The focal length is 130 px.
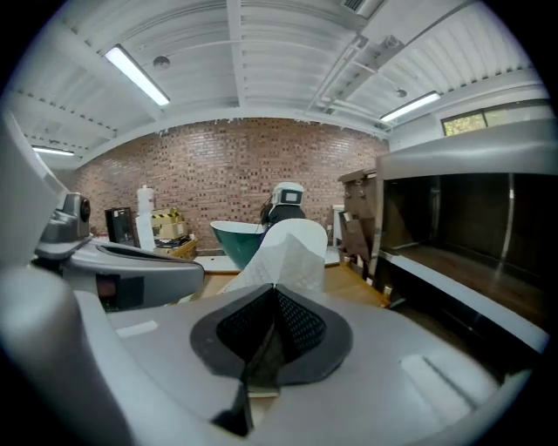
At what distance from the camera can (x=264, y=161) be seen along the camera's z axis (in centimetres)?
211.8

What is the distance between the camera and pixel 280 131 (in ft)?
6.808

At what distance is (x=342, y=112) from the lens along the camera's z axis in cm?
204.3

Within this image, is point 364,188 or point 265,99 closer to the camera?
point 364,188

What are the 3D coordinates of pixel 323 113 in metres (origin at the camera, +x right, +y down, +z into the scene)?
(0.924, -2.057, 2.051)

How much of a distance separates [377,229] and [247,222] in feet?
6.677

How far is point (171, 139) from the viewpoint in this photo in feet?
5.904

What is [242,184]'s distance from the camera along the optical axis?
2.121 m

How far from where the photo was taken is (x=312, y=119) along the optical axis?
6.848 feet

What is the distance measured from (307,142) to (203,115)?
77.72 inches

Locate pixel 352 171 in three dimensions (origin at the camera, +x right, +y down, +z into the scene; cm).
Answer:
(155.9, -99.5, 236.8)

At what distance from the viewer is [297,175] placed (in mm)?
2231

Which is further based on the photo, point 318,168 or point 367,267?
point 318,168

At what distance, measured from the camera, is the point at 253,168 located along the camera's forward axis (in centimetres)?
210.9

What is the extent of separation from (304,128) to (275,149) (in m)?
0.727

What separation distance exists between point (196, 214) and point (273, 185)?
4.641 ft

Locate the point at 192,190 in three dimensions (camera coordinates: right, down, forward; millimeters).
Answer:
(-1429, -506, 1999)

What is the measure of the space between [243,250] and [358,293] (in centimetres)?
139.9

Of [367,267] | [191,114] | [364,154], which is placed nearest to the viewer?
[367,267]

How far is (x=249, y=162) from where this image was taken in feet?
6.840

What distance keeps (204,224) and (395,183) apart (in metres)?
2.419

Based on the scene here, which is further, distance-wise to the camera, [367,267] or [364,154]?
[364,154]

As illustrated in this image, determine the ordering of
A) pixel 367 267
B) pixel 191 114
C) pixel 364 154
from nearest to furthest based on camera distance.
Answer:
pixel 367 267
pixel 191 114
pixel 364 154
